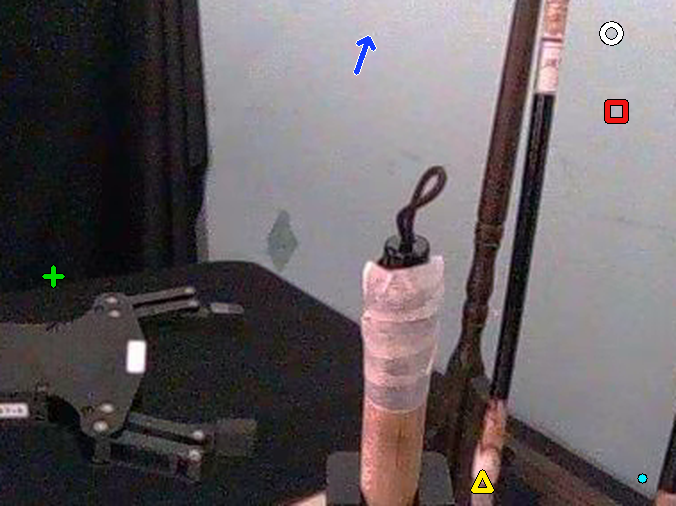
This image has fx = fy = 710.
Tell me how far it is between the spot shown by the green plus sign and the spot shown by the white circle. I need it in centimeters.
73.1
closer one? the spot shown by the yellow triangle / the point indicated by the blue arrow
spot shown by the yellow triangle
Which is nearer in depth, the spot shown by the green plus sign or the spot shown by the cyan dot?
spot shown by the cyan dot
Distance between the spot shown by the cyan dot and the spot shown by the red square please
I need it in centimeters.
24.6
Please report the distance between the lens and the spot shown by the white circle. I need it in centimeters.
44.3
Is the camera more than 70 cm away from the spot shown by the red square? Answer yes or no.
No
